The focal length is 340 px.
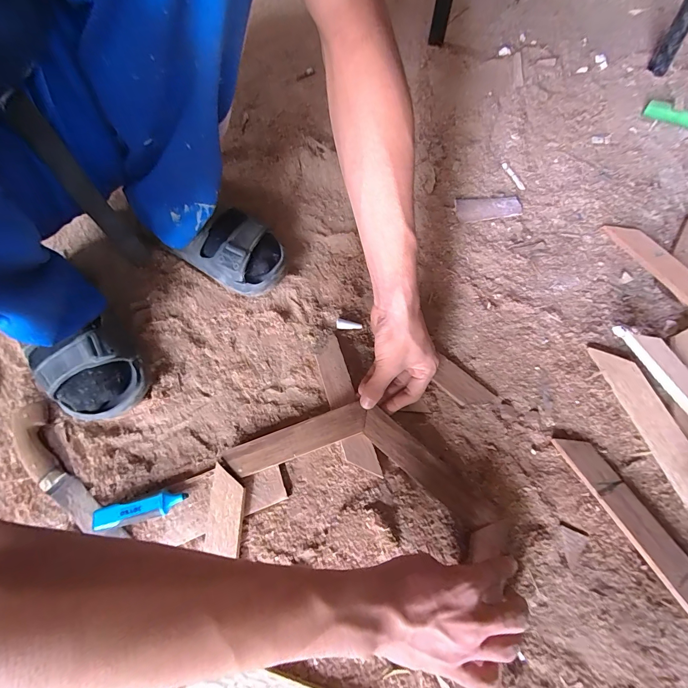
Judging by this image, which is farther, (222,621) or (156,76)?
(156,76)

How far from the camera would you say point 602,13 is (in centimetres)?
83.8

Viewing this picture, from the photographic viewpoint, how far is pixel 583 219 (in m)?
0.56

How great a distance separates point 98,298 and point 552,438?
0.60m

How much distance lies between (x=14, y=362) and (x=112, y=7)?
48.3 cm

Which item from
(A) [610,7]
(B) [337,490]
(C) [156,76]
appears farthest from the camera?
(A) [610,7]

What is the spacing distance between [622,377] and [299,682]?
1.613ft

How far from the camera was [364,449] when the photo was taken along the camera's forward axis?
39.7 cm

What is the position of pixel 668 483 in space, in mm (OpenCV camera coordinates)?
(367, 158, 383)

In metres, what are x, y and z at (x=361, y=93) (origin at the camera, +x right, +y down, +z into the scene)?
(0.017, -0.231, 0.312)

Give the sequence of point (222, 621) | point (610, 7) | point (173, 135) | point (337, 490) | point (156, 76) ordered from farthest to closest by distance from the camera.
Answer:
point (610, 7)
point (337, 490)
point (173, 135)
point (156, 76)
point (222, 621)

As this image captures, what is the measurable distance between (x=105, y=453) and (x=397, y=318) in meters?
0.39

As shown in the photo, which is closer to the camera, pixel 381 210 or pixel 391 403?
pixel 381 210

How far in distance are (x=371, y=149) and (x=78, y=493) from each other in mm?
502

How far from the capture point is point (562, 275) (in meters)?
0.51

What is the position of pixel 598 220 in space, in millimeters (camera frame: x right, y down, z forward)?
(416, -203, 554)

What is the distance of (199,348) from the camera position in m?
0.47

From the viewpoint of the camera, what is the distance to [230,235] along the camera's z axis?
47.9cm

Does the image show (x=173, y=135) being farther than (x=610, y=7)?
No

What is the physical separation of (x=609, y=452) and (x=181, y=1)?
57.0 cm

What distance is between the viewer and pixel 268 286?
18.61 inches

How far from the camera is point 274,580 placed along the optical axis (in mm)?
230

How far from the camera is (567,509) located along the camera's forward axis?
14.64 inches
